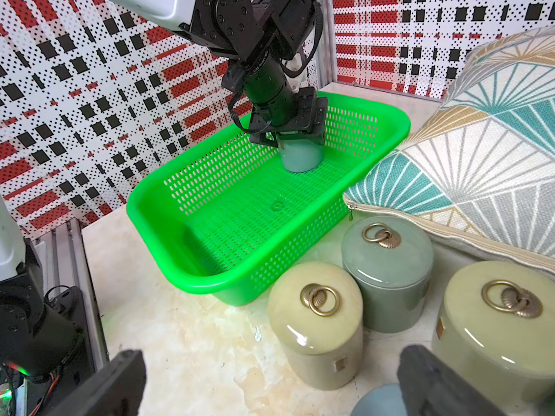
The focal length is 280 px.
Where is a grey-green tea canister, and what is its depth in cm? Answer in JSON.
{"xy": [301, 158], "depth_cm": 48.3}
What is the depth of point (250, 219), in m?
0.45
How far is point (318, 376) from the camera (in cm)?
23.6
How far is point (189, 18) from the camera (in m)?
0.26
